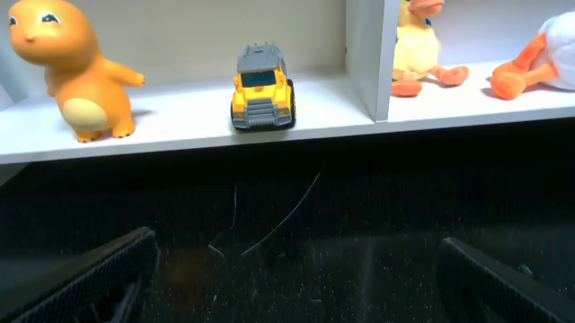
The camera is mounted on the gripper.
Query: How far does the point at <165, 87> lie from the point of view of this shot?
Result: Its depth is about 17.7 in.
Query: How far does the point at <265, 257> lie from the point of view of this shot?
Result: Its depth is about 11.1 in.
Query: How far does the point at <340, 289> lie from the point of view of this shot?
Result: Its depth is about 9.7 in.
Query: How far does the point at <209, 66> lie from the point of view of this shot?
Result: Its depth is about 17.8 in.
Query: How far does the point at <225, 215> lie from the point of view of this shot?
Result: Its depth is about 13.3 in.
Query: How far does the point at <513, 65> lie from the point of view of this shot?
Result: Its depth is about 12.2 in.
